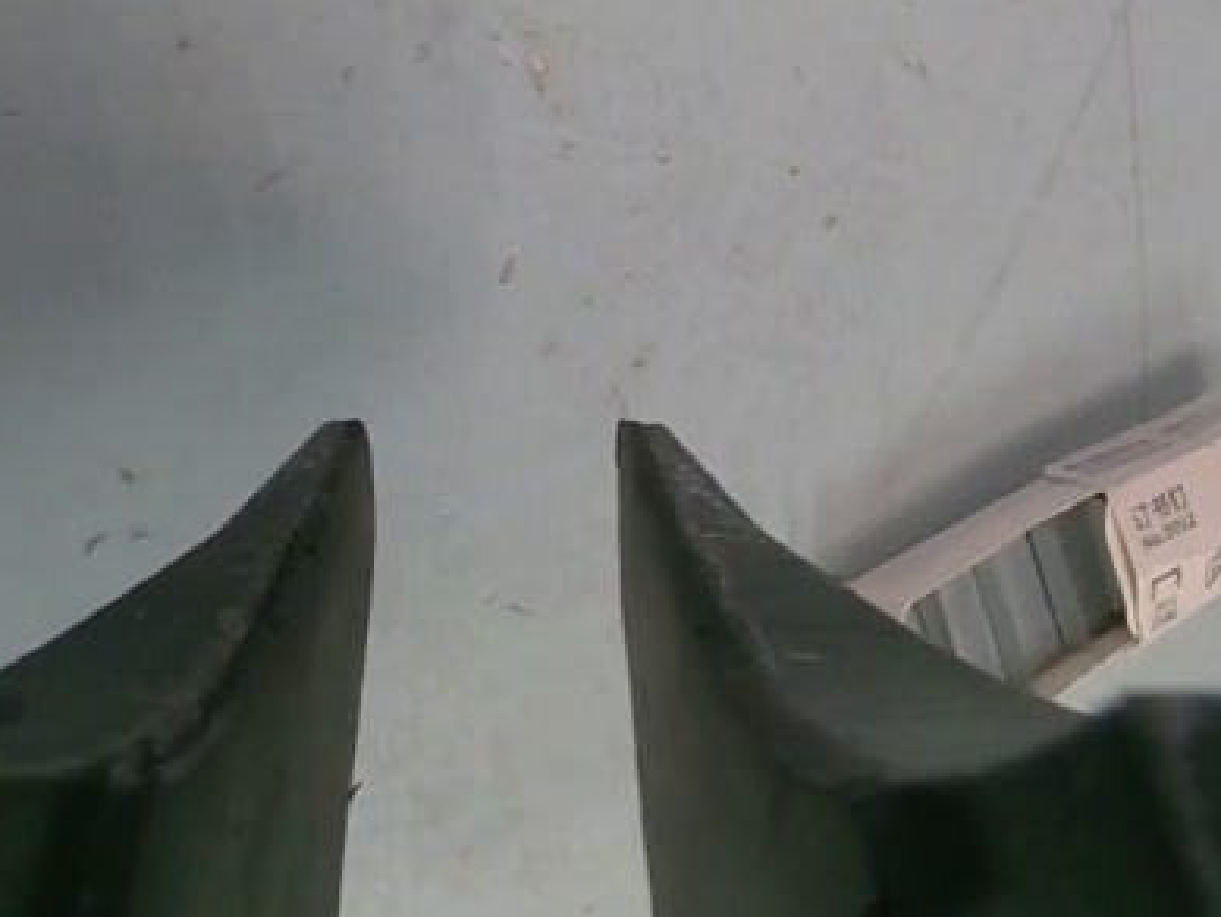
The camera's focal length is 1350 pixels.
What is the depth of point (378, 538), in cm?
17.8
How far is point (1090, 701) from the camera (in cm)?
24.1
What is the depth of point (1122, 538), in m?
0.218
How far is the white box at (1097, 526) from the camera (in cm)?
21.8
